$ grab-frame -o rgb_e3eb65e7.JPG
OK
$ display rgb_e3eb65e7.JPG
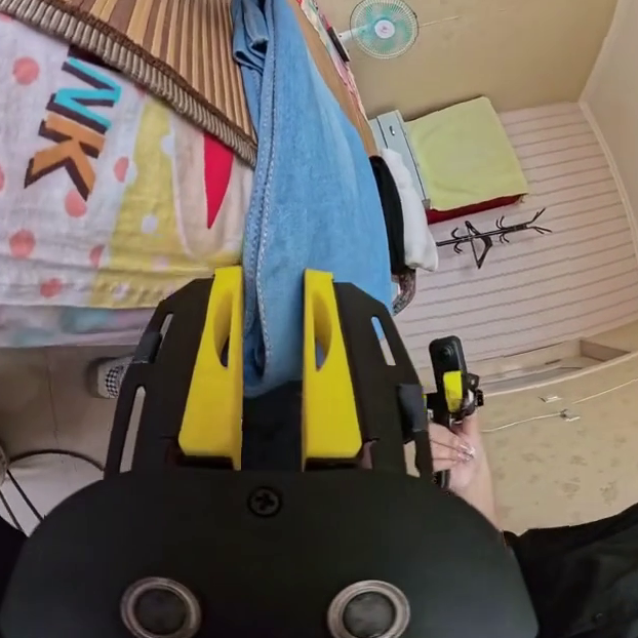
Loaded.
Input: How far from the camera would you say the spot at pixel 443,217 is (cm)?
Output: 251.9 cm
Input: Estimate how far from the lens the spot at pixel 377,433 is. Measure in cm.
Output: 7.1 cm
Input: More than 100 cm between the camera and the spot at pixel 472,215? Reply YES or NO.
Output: YES
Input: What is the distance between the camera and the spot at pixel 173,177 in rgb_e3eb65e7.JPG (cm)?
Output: 11.4 cm
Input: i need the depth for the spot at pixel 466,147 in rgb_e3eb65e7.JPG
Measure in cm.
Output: 216.5 cm
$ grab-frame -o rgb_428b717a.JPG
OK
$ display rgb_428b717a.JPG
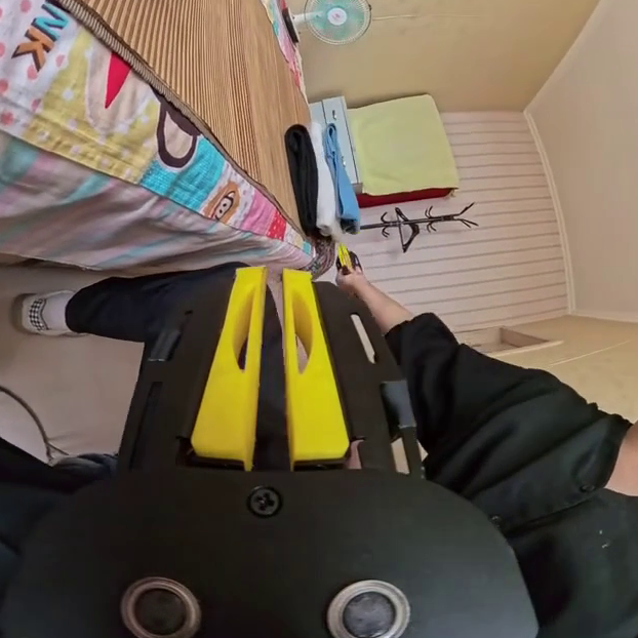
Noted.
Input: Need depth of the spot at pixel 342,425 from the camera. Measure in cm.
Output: 7.2 cm
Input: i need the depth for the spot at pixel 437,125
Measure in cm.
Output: 231.5 cm
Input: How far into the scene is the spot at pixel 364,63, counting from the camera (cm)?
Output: 185.3 cm
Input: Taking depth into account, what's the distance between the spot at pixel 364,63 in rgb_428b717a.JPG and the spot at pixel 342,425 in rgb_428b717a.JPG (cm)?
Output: 285.0 cm
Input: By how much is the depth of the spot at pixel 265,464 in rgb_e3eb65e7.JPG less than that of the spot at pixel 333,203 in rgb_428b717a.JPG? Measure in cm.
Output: 57.1 cm
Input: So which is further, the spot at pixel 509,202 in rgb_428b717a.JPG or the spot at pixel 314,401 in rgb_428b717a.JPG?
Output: the spot at pixel 509,202 in rgb_428b717a.JPG
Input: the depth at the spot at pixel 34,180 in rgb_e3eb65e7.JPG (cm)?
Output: 5.9 cm
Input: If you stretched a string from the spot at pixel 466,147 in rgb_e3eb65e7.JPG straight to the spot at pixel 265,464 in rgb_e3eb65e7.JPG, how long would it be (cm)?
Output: 286.0 cm
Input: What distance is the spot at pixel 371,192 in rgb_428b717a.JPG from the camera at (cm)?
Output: 251.6 cm
